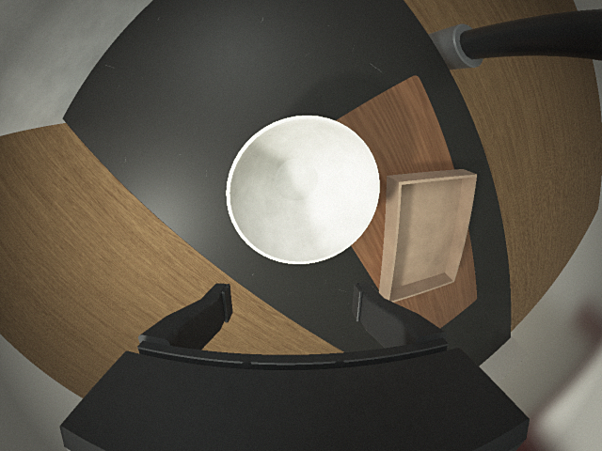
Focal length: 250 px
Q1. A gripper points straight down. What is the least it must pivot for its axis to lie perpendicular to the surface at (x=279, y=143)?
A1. 49 deg

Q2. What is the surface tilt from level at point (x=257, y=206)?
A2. 49 deg

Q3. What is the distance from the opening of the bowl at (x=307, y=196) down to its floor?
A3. 3.3 inches

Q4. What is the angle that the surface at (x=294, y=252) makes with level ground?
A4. 69 deg

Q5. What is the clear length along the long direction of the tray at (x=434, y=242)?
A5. 9.8 inches

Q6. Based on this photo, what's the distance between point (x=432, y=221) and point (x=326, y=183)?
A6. 9.7 inches

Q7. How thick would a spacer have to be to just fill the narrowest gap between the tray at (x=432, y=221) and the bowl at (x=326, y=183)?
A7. 2.7 inches

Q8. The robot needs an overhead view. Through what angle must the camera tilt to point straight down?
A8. 27 deg

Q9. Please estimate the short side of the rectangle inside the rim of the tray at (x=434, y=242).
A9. 7.0 inches

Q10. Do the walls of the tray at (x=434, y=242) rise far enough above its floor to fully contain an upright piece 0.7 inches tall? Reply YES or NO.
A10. YES

